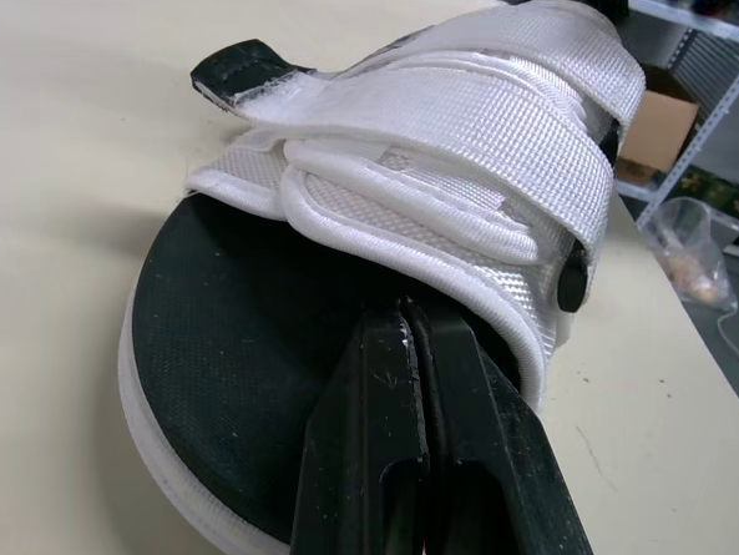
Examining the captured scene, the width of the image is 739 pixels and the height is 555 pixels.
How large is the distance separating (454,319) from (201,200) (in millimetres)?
71

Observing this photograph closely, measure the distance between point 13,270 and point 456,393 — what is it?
0.110 m

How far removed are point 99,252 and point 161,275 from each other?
33 millimetres

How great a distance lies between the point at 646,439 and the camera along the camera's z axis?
0.407ft

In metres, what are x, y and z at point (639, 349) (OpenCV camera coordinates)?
(0.082, 0.022, 0.150)

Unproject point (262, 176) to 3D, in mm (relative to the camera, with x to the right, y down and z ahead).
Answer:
(-24, -22, 109)

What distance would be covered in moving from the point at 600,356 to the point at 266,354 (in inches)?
3.90

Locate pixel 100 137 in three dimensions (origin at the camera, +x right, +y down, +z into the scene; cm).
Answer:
(-9.0, -4.7, 16.1)

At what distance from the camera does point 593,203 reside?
98 millimetres

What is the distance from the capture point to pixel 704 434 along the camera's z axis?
0.131m

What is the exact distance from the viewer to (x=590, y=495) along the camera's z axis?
0.353ft

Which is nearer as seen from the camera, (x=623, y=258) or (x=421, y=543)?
(x=421, y=543)

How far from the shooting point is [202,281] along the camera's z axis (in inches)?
4.15

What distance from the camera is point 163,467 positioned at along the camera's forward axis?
8.4cm

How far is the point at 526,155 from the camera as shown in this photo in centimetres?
9.4

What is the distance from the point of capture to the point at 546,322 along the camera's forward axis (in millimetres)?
98

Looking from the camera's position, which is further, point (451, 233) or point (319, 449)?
point (451, 233)

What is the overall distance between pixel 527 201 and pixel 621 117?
4.6 cm

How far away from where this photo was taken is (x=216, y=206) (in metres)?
0.118

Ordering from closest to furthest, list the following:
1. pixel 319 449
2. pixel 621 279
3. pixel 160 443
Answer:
pixel 319 449, pixel 160 443, pixel 621 279

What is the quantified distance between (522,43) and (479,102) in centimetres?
2.7

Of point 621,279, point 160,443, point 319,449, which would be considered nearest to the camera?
point 319,449

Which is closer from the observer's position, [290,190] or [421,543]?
[421,543]
